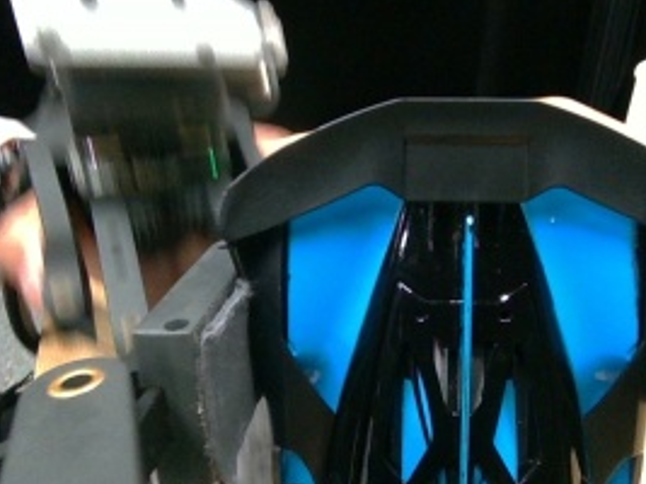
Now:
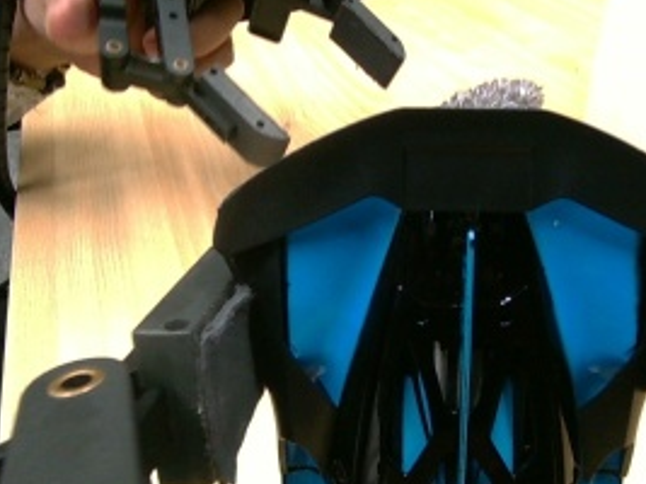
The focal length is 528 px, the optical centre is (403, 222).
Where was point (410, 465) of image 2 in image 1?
moved
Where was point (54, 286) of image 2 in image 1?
hidden
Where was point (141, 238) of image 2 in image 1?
hidden
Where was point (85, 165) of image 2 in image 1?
hidden
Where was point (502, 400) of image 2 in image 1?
moved
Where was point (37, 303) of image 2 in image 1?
hidden
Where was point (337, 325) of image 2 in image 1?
moved
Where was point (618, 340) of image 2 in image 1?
moved
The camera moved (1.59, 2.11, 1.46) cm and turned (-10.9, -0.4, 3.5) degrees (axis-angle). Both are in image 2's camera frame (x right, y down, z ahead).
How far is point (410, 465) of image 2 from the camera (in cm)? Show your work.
In image 1: it moved, so can't triangulate
Depth ≈ 8.2 cm
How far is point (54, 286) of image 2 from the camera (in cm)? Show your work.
In image 1: hidden, so can't triangulate
Depth ≈ 26.8 cm
